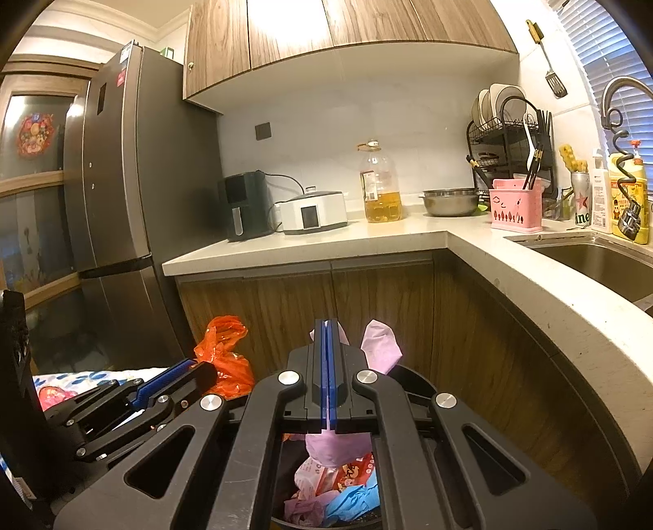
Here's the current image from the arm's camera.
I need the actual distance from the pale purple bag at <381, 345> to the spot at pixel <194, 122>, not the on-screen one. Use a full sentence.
Measured point to point, the pale purple bag at <381, 345> and the spot at pixel <194, 122> are 51.5 inches apart.

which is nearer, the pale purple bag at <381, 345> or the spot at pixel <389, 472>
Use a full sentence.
Looking at the pale purple bag at <381, 345> and the spot at pixel <389, 472>, what sits nearer the lens is the spot at pixel <389, 472>.

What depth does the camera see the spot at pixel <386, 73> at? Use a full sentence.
The camera sees the spot at pixel <386, 73> at a depth of 36.8 inches.

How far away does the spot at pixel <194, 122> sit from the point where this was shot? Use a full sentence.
Seen from the camera, the spot at pixel <194, 122> lies at a depth of 38.1 inches.

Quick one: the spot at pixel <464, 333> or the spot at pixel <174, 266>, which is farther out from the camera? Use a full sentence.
Between the spot at pixel <174, 266> and the spot at pixel <464, 333>, the more distant from the lens is the spot at pixel <174, 266>.

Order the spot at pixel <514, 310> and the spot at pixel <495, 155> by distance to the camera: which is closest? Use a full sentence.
Depth-wise, of the spot at pixel <514, 310> and the spot at pixel <495, 155>, the nearer is the spot at pixel <514, 310>.

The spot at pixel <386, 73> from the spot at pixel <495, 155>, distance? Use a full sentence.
A straight line from the spot at pixel <386, 73> to the spot at pixel <495, 155> would be 25.7 inches long.

